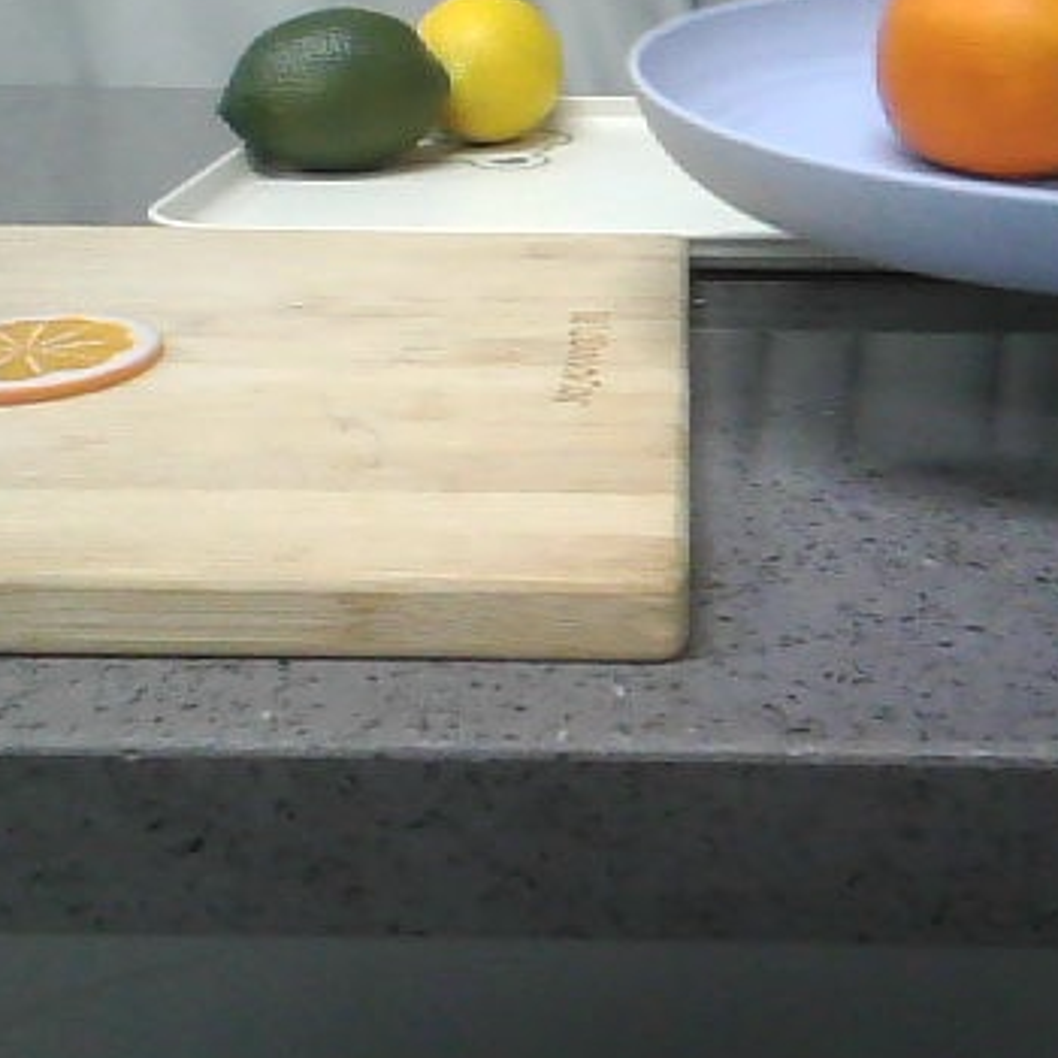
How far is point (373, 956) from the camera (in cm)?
28.4
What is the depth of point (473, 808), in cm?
24.7
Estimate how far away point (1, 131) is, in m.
0.848
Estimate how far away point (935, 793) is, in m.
0.244
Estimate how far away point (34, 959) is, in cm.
28.4
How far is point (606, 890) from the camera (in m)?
0.253
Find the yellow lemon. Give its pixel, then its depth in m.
(503, 58), 0.640 m
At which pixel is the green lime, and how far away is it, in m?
(340, 89), 0.585 m
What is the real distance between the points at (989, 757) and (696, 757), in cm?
4.8
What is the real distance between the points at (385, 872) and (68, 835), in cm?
5.3
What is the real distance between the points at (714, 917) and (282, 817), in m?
0.075
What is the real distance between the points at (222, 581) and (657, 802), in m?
0.086
